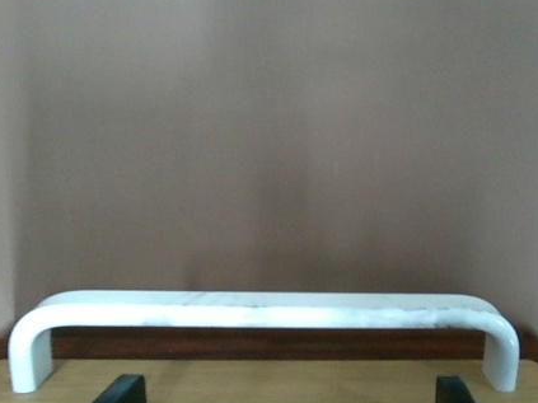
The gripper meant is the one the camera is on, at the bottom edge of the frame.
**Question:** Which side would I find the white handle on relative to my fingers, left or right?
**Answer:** left

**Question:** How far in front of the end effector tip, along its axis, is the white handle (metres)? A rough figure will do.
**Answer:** 0.02 metres

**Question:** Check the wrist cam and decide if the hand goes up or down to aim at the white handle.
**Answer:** up

